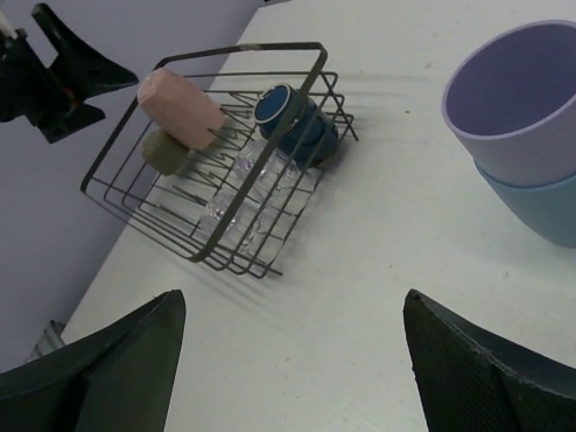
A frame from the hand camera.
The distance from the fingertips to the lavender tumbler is 8 inches.
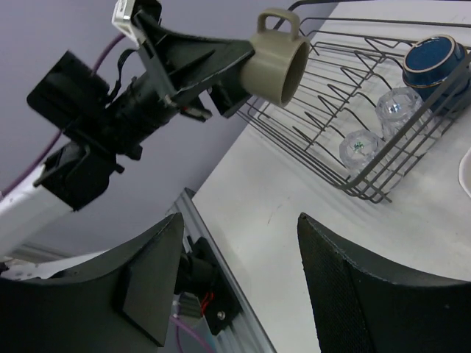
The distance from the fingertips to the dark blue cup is 12 inches.
